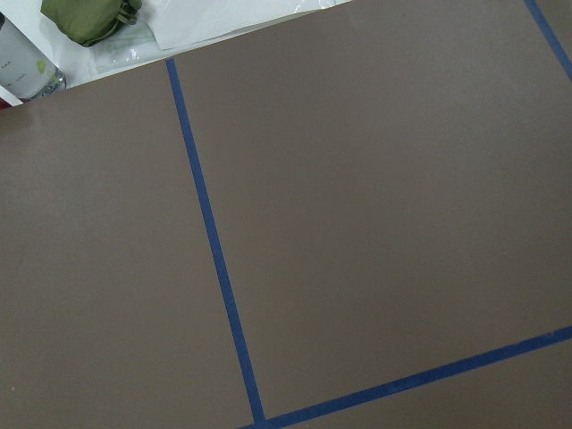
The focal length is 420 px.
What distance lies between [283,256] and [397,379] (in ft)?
0.49

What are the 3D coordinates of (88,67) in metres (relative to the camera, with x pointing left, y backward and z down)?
(0.274, -0.575, -0.207)

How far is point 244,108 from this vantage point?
0.45 meters

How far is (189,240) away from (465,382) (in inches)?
11.15

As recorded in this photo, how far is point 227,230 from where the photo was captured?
414 millimetres

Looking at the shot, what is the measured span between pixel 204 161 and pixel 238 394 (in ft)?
0.76

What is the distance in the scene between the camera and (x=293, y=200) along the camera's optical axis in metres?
0.42

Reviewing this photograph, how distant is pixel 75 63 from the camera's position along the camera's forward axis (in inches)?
22.68

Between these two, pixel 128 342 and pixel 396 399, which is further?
pixel 128 342

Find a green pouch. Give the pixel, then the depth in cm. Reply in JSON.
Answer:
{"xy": [90, 16], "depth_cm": 55.7}

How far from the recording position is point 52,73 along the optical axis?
54.9 cm

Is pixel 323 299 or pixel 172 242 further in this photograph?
pixel 172 242

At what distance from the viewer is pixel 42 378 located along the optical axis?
1.280 feet

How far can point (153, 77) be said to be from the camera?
465 mm

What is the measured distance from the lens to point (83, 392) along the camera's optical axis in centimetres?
38.4

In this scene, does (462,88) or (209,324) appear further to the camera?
(462,88)

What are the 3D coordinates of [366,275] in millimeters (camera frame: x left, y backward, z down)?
(-75, -391, 55)

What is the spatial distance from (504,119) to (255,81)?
0.858 ft
